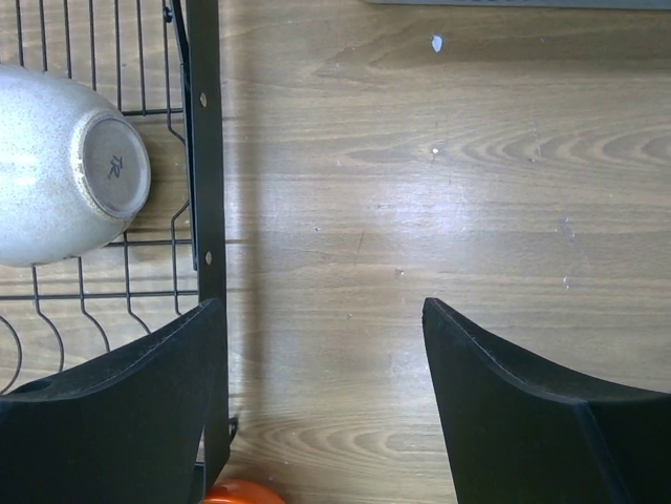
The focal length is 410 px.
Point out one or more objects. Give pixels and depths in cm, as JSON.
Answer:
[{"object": "speckled off-white bowl", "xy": [52, 169], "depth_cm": 19.9}]

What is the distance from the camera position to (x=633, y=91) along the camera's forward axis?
0.278m

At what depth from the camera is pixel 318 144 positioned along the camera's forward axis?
296 mm

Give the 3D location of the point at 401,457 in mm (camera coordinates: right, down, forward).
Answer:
(47, 151, 304)

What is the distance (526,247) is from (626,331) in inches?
3.60

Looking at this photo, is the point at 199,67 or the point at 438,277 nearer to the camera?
the point at 199,67

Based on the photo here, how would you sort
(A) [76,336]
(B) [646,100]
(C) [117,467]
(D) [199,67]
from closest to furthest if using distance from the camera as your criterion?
(C) [117,467]
(D) [199,67]
(B) [646,100]
(A) [76,336]

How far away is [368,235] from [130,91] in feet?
0.680

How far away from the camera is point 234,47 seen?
0.975ft

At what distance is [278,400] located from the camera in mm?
309

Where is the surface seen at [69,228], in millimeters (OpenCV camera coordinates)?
(-141, -14, 215)

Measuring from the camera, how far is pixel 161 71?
30.2 cm

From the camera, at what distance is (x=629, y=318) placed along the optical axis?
285 mm

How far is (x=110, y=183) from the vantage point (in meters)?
0.226

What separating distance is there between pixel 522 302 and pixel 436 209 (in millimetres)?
90

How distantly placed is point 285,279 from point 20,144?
173 mm

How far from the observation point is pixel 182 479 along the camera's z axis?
10.9cm

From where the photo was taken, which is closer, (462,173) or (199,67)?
(199,67)
